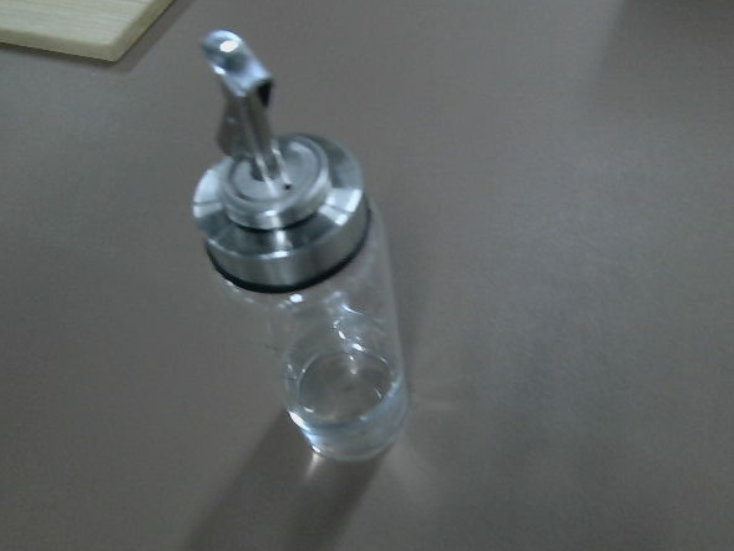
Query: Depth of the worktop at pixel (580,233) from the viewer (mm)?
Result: Along the camera's viewing axis, the worktop at pixel (580,233) is 345 millimeters out.
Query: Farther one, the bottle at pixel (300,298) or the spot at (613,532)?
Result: Of the bottle at pixel (300,298) and the spot at (613,532), the one farther from the camera is the spot at (613,532).
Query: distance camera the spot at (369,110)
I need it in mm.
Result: The spot at (369,110) is at a depth of 426 millimeters.
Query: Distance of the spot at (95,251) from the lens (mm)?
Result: The z-distance from the camera to the spot at (95,251) is 380 millimeters.
